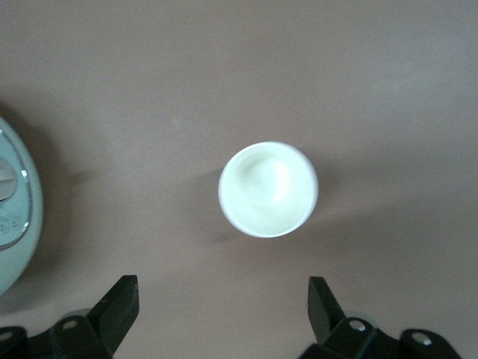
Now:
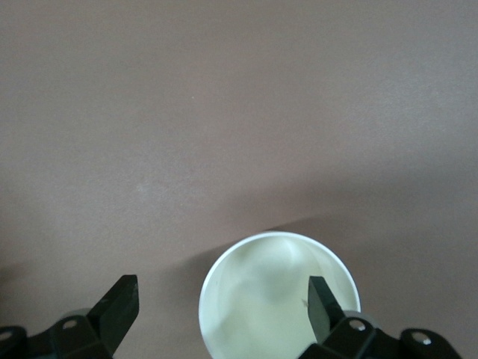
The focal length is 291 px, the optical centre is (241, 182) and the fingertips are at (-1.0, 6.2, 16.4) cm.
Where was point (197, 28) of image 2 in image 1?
[220, 2]
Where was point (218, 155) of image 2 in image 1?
[232, 100]
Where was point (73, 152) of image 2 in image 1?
[125, 92]
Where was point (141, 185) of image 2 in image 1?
[175, 119]
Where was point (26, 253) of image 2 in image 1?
[93, 163]
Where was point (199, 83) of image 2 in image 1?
[220, 44]
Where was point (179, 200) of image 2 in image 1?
[202, 131]
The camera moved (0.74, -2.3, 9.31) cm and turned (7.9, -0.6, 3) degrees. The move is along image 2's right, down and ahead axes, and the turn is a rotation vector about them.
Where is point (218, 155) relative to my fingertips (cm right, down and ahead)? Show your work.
In image 1: (232, 100)
Lens distortion: small
With the camera's turn undone = (232, 100) rotated by (-7.9, 0.6, -3) degrees = (232, 142)
Parallax in x = 232 - 218 = 14 px
Pixels from centre = 232 - 241 = -9 px
Depth = (focal length · move right - pixels from centre · move ahead) / parallax = (291 · 0.74 - (-9) · 9.31) / 14 = (215.34 - (-83.79)) / 14 = 299.13 / 14 = 21.4 cm
Right of the camera = (x - centre x) · depth / focal length = (218 - 241) · 21.4 / 291 = -1.7 cm
Down from the camera = (y - centre y) · depth / focal length = (155 - 182) · 21.4 / 291 = -2.0 cm
Offset = (right, down, depth) - fingertips = (-1.7, -2.0, 21.4) - (-1.0, 6.2, 16.4) = (-0.7, -8.2, 5.0) cm
Between the fingers? no
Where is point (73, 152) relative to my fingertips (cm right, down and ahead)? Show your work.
In image 1: (125, 92)
Lens distortion: small
With the camera's turn undone = (125, 92) rotated by (-7.9, 0.6, -3) degrees = (129, 140)
Parallax in x = 129 - 73 = 56 px
Pixels from centre = 129 - 241 = -112 px
Depth = (focal length · move right - pixels from centre · move ahead) / parallax = (291 · 0.74 - (-112) · 9.31) / 56 = (215.34 - (-1042.72)) / 56 = 1258.06 / 56 = 22.5 cm
Right of the camera = (x - centre x) · depth / focal length = (73 - 241) · 22.5 / 291 = -13.0 cm
Down from the camera = (y - centre y) · depth / focal length = (152 - 182) · 22.5 / 291 = -2.3 cm
Offset = (right, down, depth) - fingertips = (-13.0, -2.3, 22.5) - (-1.0, 6.2, 16.4) = (-12.0, -8.5, 6.1) cm
Between the fingers? no
